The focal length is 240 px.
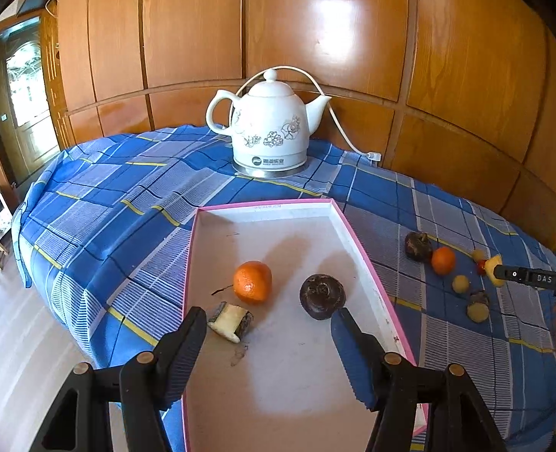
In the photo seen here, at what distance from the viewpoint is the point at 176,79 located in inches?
22.50

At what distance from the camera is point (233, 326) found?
177 mm

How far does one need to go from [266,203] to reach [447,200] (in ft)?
1.379

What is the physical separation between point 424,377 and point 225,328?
6.06 inches

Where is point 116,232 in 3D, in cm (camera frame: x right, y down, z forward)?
(-24.5, 0.4, 29.8)

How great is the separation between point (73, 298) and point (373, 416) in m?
0.356

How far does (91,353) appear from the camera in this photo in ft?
0.546

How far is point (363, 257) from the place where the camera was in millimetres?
246

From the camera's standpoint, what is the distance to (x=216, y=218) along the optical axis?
1.012 feet

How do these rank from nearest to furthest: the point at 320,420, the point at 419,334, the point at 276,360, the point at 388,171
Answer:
the point at 320,420 → the point at 276,360 → the point at 419,334 → the point at 388,171

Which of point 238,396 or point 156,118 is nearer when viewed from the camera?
point 238,396

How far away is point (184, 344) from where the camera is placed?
0.253ft

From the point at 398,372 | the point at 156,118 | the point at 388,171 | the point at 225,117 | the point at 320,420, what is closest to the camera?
the point at 398,372

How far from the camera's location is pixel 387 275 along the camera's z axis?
26.5cm

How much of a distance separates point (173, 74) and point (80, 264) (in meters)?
0.614

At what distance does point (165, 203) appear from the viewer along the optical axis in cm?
33.0

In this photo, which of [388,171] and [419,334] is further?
[388,171]

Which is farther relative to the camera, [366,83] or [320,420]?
[366,83]

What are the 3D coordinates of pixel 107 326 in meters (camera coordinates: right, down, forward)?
(-0.188, 0.106, 0.191)

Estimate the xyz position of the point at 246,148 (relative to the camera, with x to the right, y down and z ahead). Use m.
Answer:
(-0.055, -0.139, 0.404)

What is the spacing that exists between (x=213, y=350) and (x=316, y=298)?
0.106 metres

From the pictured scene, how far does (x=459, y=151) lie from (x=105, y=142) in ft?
3.443

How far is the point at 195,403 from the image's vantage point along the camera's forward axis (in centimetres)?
14.2
